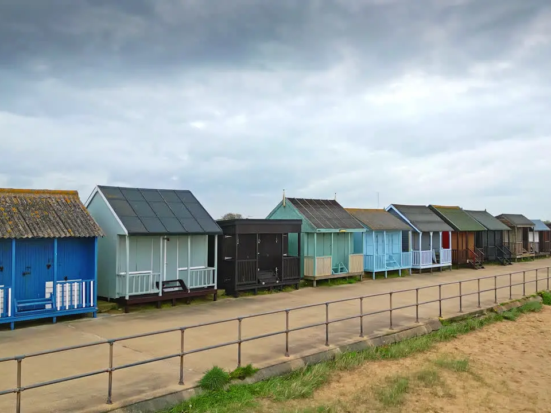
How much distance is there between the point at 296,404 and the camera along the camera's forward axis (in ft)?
26.5

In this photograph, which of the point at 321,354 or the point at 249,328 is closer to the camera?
the point at 321,354

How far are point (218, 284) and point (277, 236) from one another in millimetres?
3333

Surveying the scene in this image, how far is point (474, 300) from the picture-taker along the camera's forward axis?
1725 centimetres

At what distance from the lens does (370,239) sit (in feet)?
83.1

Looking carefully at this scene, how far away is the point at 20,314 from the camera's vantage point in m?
13.3

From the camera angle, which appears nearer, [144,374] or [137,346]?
[144,374]

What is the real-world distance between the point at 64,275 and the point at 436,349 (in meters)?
11.0

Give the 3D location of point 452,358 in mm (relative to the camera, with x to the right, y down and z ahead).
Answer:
(4125, 3552, 10797)

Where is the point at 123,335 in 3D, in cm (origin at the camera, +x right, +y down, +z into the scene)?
(-385, 327, 1229)

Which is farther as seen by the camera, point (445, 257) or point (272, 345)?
point (445, 257)

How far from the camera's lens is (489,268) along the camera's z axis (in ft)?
98.9

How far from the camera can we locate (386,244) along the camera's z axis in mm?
26017

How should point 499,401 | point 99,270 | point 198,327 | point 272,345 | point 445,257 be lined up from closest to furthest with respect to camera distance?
point 499,401, point 272,345, point 198,327, point 99,270, point 445,257

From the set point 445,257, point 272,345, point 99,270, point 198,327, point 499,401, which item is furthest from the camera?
point 445,257

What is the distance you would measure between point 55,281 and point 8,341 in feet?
8.99

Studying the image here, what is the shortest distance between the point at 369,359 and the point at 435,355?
175cm

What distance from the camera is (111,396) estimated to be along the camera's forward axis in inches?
292

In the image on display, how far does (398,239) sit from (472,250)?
7480mm

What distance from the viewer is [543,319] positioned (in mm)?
15711

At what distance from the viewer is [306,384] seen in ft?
28.8

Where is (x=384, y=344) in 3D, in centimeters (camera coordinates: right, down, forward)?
(270, 340, 1151)

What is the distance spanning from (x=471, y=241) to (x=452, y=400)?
2500 centimetres
